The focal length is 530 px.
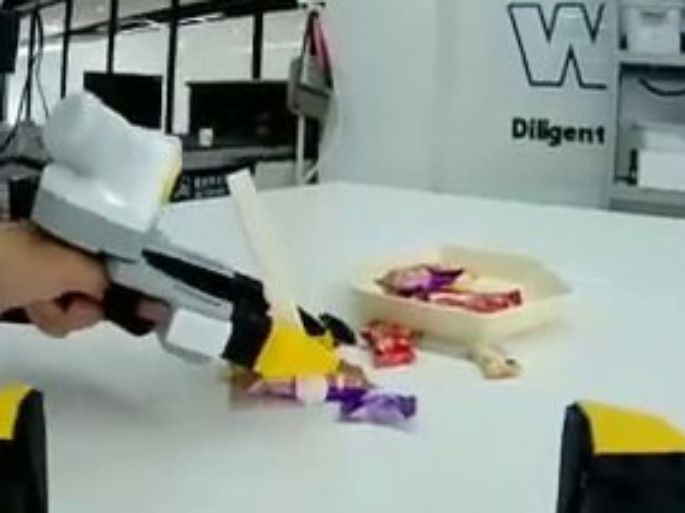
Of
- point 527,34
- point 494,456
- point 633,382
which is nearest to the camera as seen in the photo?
point 494,456

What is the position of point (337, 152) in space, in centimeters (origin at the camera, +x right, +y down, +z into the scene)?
(-2.5, -57.1, 291.1)

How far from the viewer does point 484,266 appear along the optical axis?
55.2 cm

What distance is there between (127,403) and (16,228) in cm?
11.8

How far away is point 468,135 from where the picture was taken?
280.1 cm

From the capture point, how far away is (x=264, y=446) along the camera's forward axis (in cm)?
26.4

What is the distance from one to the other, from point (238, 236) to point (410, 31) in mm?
2196

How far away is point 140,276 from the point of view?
24.9cm

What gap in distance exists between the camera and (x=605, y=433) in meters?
0.092

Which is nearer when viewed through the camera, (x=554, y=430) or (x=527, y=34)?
(x=554, y=430)

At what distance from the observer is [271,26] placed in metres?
3.711

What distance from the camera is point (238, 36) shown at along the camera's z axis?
387.1 cm

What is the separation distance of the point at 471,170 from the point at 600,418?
9.398 feet

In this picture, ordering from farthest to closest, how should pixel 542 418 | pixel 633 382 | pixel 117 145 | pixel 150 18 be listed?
pixel 150 18, pixel 633 382, pixel 542 418, pixel 117 145

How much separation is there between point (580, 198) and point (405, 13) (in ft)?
4.364

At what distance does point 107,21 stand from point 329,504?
543.8 cm

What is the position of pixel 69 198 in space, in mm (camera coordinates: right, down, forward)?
(-132, -25, 234)

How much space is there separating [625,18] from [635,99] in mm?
587

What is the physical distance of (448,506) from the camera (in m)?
0.221

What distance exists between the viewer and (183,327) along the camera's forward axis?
0.253 m

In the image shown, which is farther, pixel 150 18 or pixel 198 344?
pixel 150 18

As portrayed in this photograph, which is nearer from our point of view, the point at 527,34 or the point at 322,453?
the point at 322,453

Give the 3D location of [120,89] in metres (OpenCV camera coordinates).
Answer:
(-1.284, -0.938, 2.773)
